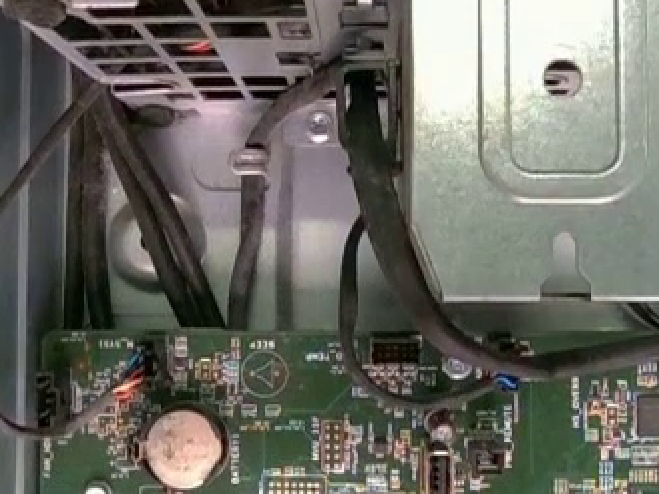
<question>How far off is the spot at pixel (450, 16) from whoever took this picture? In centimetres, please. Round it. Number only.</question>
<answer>13</answer>
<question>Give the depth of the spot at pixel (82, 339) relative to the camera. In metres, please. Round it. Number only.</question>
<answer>0.21</answer>
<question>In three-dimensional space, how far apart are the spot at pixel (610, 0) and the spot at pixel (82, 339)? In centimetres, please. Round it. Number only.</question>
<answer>15</answer>
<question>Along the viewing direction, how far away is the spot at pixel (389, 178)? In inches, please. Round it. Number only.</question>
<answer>5</answer>
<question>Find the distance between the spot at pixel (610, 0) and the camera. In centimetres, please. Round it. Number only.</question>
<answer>13</answer>
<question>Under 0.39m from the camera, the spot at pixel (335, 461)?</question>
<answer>Yep</answer>
